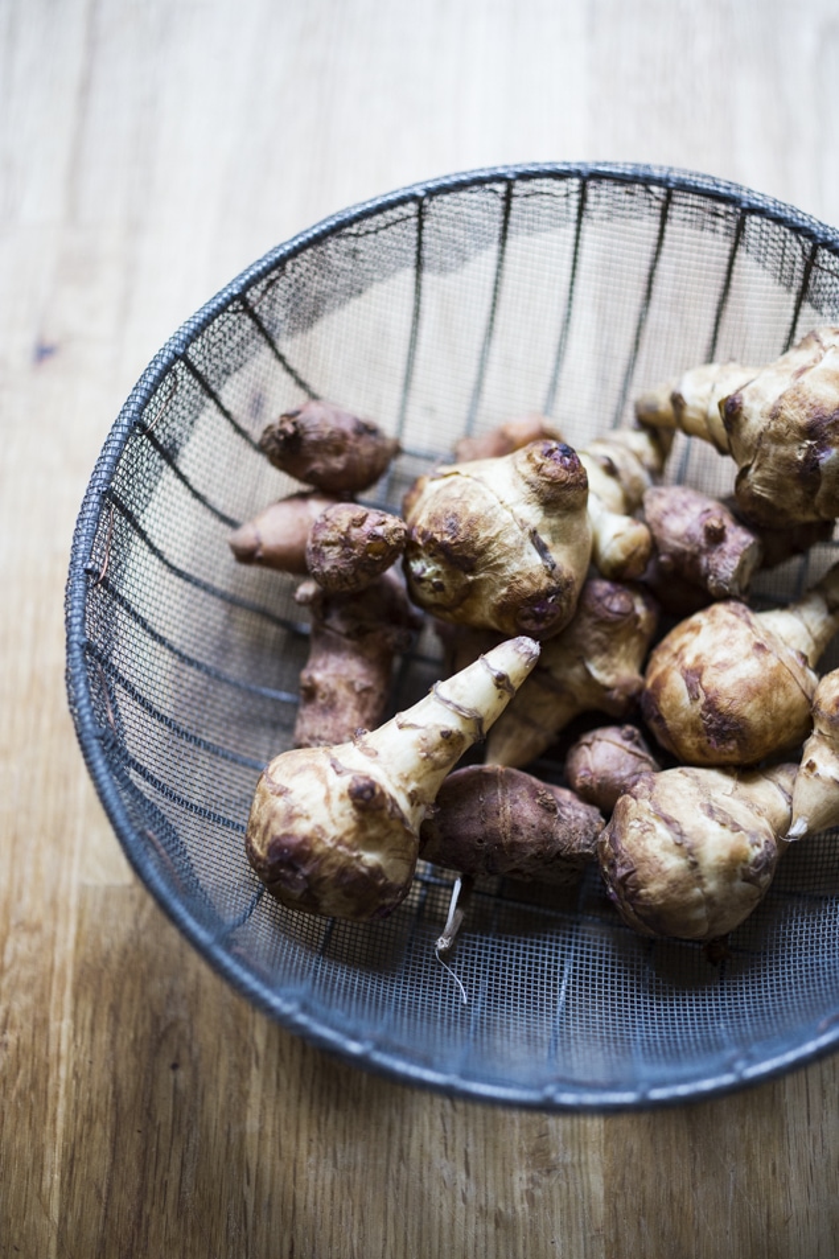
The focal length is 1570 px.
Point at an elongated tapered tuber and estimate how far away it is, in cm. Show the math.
Position in the image: (373, 794)
Opposite edges: (272, 892), (531, 641)
Span in the image = √((531 − 272)² + (892 − 641)²) = 361 px
Actual span ≈ 9.0 cm
Depth = focal length × actual span ÷ span in the image = 1570 × 9.0 ÷ 361 = 39.1 cm
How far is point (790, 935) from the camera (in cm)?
41.4
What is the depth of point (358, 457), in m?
0.444
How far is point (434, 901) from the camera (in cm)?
43.3
